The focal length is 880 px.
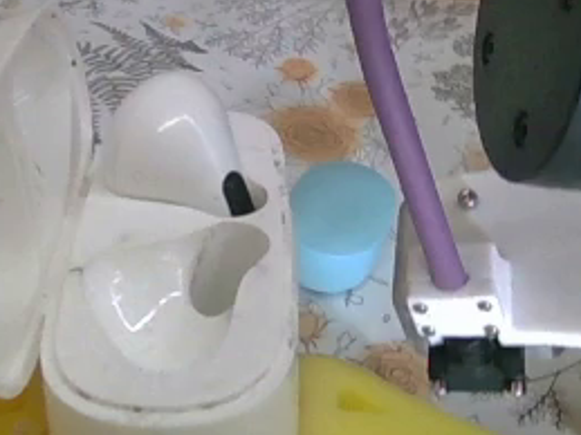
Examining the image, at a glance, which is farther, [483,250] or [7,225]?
[483,250]

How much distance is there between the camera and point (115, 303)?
0.07 m

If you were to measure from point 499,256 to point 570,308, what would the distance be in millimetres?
20

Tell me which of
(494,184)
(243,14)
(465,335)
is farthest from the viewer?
(243,14)

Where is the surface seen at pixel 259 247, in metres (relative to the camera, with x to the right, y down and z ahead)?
(-0.003, 0.003, 0.079)

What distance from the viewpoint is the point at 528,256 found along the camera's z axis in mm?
230

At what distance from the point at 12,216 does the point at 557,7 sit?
103 mm

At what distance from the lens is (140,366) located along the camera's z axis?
0.225ft

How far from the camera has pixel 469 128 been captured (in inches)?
17.58

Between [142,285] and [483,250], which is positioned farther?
[483,250]

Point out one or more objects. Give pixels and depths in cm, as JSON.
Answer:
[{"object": "small blue cap", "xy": [344, 223], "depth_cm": 34.6}, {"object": "white charging case", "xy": [162, 326], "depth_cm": 7.3}]

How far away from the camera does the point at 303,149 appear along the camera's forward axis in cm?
41.8

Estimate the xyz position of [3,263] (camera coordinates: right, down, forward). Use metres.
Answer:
(-0.024, 0.004, 0.071)

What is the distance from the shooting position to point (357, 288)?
14.01 inches

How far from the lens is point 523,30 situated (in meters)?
0.16

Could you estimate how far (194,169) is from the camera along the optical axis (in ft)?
0.28

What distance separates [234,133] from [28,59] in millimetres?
24
